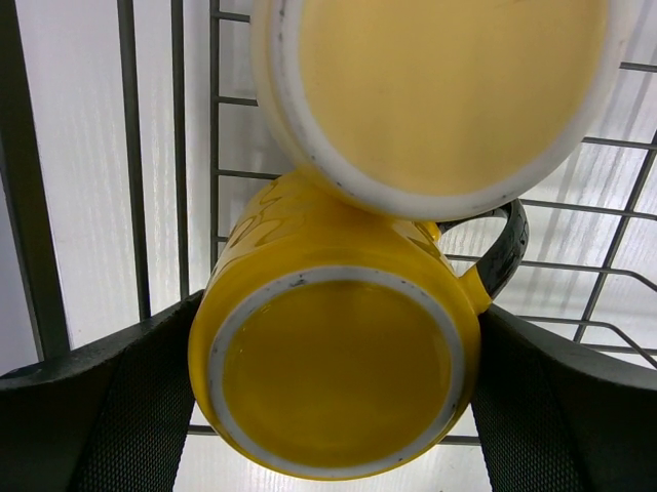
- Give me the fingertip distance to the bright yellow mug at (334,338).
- Roughly 5.3 cm
